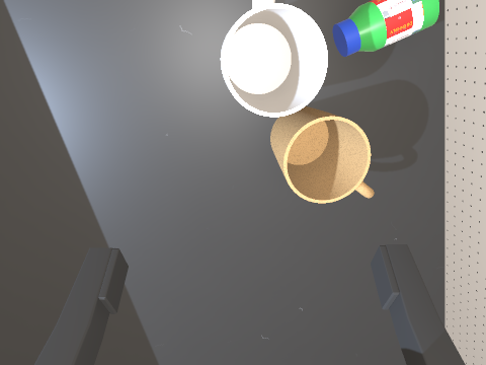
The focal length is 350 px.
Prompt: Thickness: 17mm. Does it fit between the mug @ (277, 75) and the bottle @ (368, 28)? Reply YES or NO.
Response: YES

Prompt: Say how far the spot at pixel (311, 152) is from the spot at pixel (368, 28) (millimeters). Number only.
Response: 130

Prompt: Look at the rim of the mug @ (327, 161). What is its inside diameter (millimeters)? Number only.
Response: 69

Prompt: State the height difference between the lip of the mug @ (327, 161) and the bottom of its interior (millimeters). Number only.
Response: 85

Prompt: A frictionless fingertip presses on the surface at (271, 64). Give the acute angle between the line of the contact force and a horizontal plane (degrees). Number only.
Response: 90

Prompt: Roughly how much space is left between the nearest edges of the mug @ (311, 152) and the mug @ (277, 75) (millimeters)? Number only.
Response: 13

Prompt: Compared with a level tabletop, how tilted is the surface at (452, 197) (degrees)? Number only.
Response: 90

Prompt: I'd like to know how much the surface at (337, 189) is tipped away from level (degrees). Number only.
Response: 87

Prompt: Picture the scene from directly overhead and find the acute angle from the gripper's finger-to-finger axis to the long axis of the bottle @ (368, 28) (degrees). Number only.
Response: 23

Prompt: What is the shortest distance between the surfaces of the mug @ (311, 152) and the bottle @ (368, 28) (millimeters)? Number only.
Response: 53

